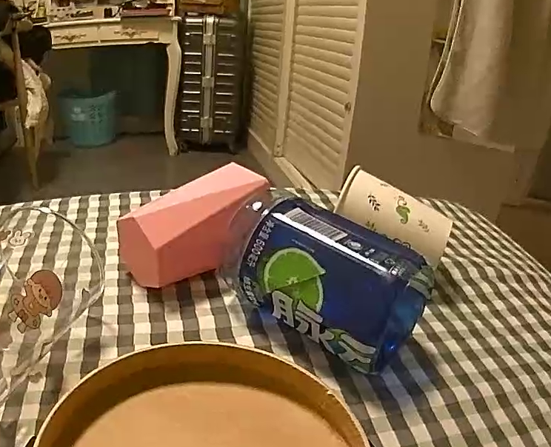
Query: How far away from the viewer does the surface at [362, 302] sit in centimetres? Roughly is fine. Spell it out.
Result: Twenty-one centimetres
Query: Work out which of the surface at [459, 417] and the surface at [138, 140] is closer to the camera.
Result: The surface at [459, 417]
Query: What's the camera's distance to the surface at [45, 10] in centimetres? Roughly is fine. Spell it out.
Result: One hundred ninety-two centimetres
Query: how much further is the surface at [426, 98] than the surface at [548, 432] from the cam
Measure in centimetres. Roughly is fine. Spell it out.
Result: Ninety-seven centimetres
